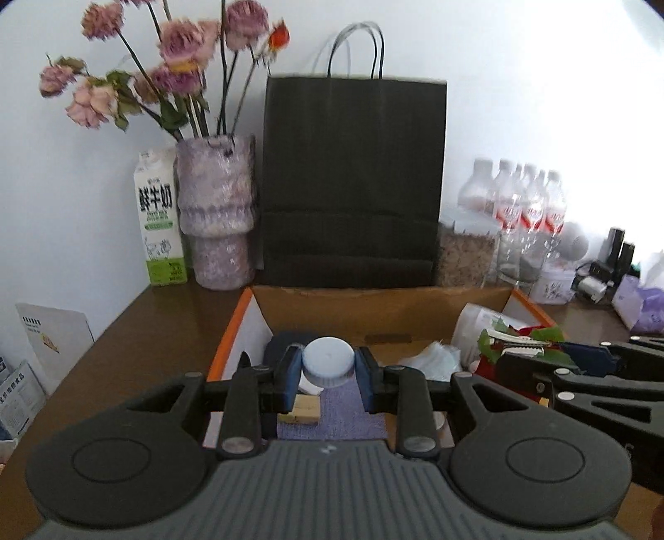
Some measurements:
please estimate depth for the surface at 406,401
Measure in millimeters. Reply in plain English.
The estimated depth of the surface at 406,401 from the camera is 79mm.
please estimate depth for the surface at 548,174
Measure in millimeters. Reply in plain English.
The estimated depth of the surface at 548,174 from the camera is 464mm.
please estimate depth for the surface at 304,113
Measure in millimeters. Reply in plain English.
The estimated depth of the surface at 304,113 from the camera is 382mm.
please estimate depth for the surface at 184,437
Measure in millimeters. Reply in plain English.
The estimated depth of the surface at 184,437 from the camera is 56mm.
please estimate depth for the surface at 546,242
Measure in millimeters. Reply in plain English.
The estimated depth of the surface at 546,242 from the camera is 497mm.
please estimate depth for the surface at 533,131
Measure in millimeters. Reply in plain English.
The estimated depth of the surface at 533,131 from the camera is 455mm.
